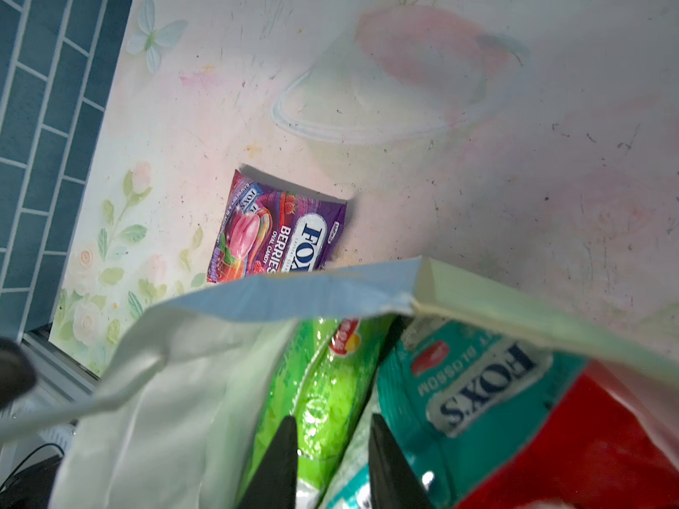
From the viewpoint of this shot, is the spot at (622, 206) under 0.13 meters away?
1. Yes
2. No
2
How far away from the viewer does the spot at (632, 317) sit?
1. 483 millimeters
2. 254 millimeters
2
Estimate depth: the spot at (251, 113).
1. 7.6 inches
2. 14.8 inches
2
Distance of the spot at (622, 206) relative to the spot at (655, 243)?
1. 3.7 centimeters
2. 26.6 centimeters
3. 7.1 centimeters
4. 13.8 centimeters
1
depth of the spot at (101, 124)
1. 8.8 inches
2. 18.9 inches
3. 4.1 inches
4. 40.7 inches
2
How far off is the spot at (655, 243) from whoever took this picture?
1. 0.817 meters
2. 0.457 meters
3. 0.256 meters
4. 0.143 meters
3
